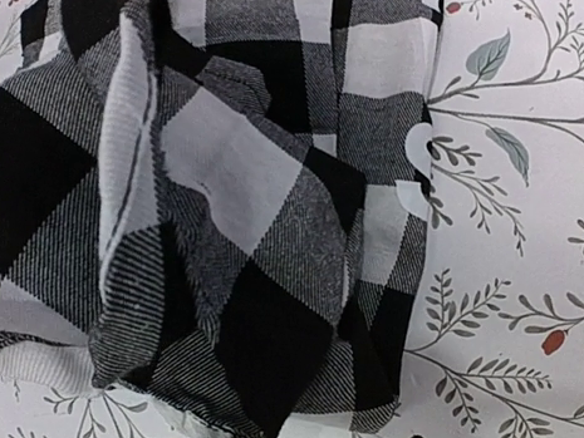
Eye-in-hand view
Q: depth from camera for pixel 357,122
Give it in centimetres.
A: 16.4
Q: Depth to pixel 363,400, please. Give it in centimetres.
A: 12.9
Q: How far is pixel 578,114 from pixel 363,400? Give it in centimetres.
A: 14.8
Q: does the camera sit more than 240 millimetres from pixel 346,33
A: nope
